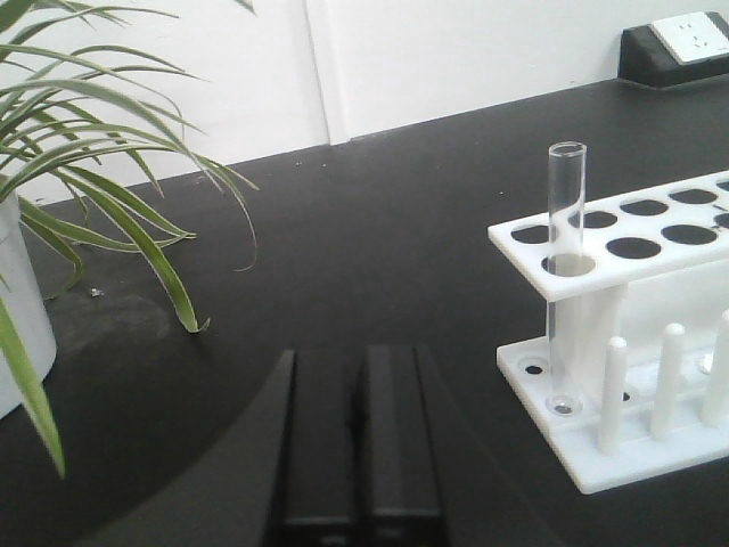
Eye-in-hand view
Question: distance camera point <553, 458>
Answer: ~288 millimeters

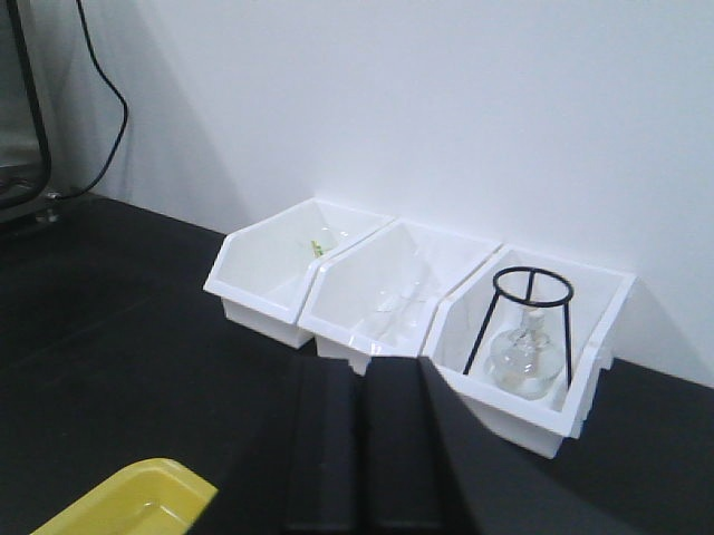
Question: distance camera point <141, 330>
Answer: ~741 millimeters

